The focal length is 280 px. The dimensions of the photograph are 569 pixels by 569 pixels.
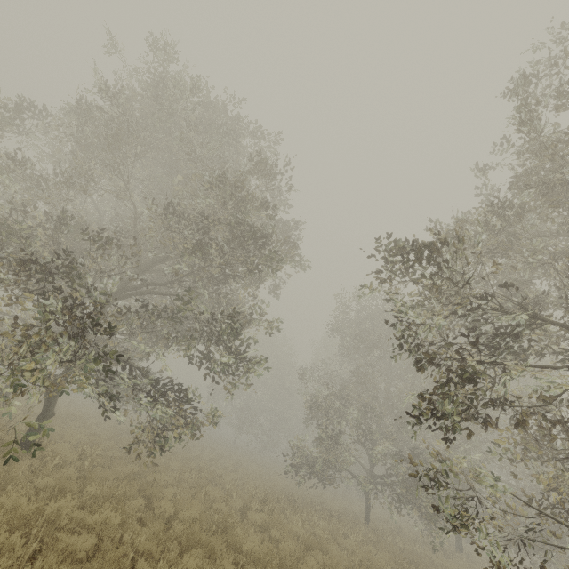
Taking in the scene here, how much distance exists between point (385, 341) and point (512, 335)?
12790 mm

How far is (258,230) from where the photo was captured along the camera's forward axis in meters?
8.70

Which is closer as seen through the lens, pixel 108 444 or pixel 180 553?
pixel 180 553

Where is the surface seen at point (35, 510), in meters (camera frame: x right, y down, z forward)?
(-4.60, 4.17, 5.24)

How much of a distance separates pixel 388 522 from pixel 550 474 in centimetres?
1932

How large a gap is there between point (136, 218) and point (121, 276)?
255 centimetres

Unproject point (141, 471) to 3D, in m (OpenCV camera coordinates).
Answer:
(-5.62, 7.37, 11.20)

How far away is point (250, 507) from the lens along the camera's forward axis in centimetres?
1134

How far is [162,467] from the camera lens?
1180 cm

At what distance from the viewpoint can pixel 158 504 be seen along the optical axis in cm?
801

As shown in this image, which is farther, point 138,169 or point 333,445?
point 333,445

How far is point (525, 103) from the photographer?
209 inches

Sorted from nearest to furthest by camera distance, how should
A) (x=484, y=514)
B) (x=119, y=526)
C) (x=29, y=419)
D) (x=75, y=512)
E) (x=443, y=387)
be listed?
(x=443, y=387) < (x=75, y=512) < (x=119, y=526) < (x=29, y=419) < (x=484, y=514)

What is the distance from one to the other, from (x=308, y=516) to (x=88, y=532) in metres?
9.64

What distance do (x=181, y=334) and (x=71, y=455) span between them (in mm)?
5641

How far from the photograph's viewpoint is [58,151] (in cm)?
1277

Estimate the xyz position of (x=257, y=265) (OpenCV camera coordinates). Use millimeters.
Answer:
(-863, -608, 9055)

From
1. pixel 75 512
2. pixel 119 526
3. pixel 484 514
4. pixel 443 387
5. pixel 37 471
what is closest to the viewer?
pixel 443 387

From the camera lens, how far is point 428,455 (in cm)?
1434

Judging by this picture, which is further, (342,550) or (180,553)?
(342,550)

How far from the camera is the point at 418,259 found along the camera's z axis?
16.4 ft

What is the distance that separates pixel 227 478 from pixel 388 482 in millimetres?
8293
